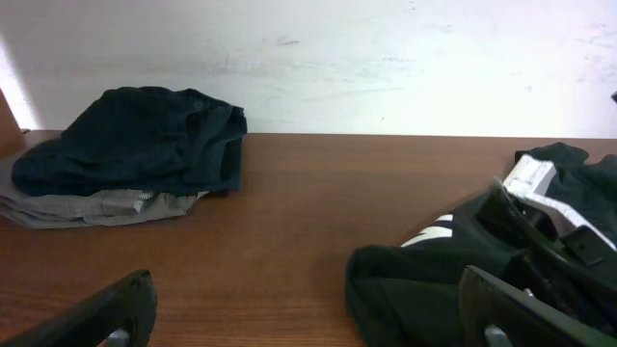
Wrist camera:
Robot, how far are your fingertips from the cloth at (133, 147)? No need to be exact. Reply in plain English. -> 15 inches from the fingertips.
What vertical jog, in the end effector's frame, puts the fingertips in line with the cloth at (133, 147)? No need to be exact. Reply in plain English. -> Go 3 inches down.
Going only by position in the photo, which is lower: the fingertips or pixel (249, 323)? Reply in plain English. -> In the photo, pixel (249, 323) appears lower than the fingertips.
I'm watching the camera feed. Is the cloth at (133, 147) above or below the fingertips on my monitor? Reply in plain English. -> The cloth at (133, 147) appears above the fingertips in the photo.
